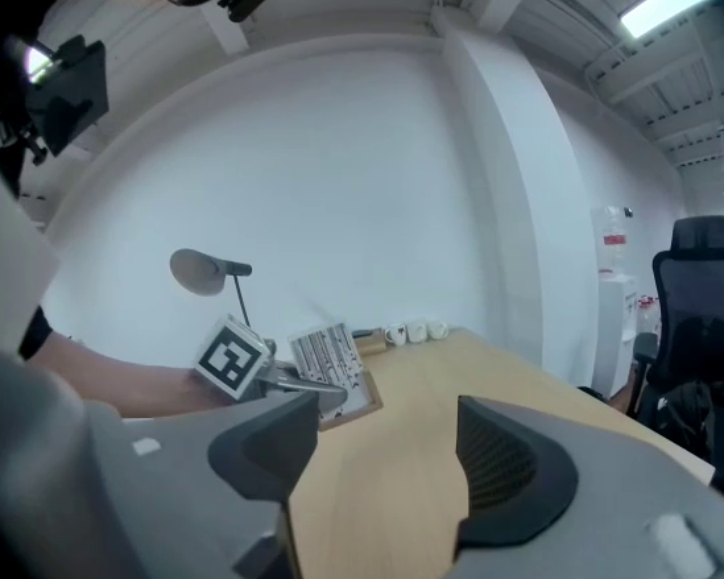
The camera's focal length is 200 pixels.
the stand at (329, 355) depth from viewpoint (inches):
10.5
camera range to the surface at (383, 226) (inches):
35.6
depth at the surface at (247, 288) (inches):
36.7
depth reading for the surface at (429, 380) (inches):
20.3
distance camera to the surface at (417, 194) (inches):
35.1
